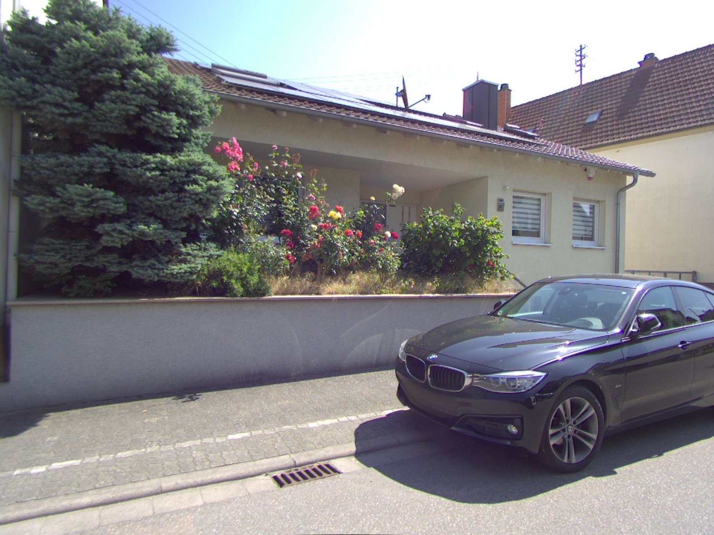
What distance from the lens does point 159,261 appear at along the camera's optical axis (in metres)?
5.26

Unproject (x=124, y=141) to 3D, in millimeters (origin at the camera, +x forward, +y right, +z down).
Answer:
(5742, -3057, -1584)

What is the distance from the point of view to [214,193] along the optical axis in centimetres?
499

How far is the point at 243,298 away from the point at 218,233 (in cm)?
146

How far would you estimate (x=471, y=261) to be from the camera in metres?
8.23

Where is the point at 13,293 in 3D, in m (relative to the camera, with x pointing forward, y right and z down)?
(5.09, -4.03, 0.29)

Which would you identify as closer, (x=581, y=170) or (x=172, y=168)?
(x=172, y=168)

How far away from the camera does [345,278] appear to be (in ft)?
23.3

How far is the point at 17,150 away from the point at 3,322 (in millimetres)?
2110

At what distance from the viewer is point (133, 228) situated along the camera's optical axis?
452 centimetres

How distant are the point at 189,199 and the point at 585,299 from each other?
4.47 m

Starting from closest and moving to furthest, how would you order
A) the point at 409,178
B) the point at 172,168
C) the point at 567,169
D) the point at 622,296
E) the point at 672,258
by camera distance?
the point at 622,296 → the point at 172,168 → the point at 409,178 → the point at 567,169 → the point at 672,258

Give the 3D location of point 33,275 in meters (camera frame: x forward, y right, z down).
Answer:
(4.76, -3.55, 0.09)

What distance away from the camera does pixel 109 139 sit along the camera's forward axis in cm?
514

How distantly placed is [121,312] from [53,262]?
2.66 ft

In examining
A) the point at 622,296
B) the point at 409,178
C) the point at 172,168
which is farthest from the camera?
the point at 409,178

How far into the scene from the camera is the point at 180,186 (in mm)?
4840

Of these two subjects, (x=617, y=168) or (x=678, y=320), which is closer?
(x=678, y=320)

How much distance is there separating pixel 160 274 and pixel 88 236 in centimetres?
107

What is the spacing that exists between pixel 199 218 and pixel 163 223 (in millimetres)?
1055

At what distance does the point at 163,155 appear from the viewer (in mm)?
4903

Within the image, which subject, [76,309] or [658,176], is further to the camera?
[658,176]

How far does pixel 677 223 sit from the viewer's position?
1646 centimetres
